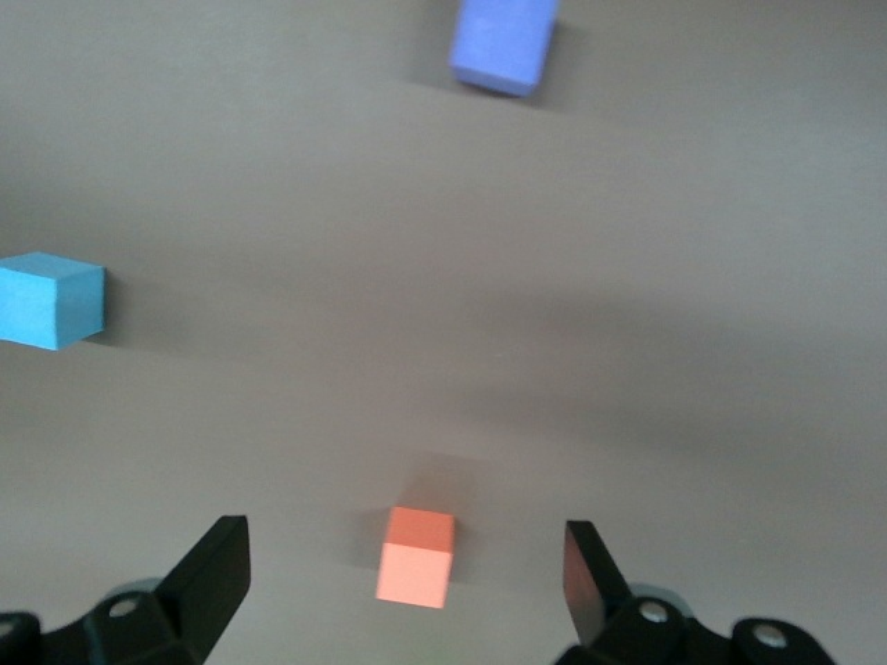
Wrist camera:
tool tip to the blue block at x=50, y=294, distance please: 404 mm away.
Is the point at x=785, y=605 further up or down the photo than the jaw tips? The point at x=785, y=605 is further down in the photo.
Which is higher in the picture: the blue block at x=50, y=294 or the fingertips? In the picture, the blue block at x=50, y=294 appears higher than the fingertips.
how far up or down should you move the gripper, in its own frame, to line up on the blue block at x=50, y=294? Go 61 mm up.
